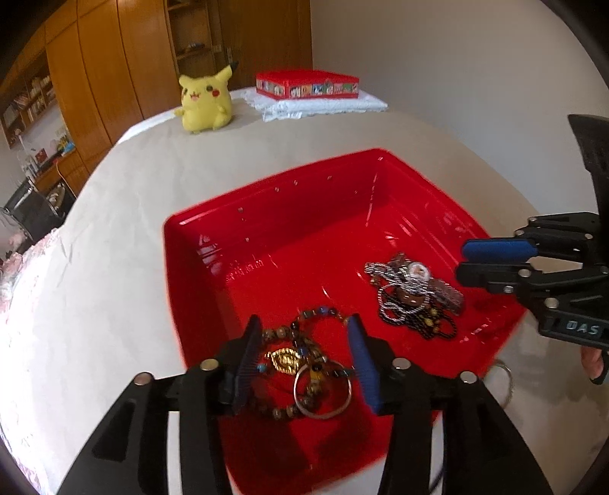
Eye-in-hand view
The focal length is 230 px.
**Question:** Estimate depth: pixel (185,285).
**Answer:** Somewhere near 16.8 centimeters.

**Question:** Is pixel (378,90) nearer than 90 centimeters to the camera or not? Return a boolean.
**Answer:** False

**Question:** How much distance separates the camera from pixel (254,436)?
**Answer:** It's 13.4 centimeters away.

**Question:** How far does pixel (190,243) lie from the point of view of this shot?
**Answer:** Roughly 20.7 centimeters from the viewpoint.

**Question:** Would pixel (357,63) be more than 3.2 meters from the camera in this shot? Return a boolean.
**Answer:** False

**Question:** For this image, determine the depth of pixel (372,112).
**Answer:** 51.6 centimeters, roughly.

